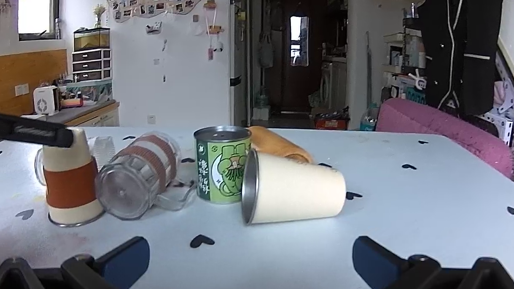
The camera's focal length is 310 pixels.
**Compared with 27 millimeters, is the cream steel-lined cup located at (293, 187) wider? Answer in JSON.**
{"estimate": true}

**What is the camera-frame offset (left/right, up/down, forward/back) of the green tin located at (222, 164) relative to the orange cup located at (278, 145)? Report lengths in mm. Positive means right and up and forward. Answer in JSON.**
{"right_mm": -68, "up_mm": -24, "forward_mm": -22}

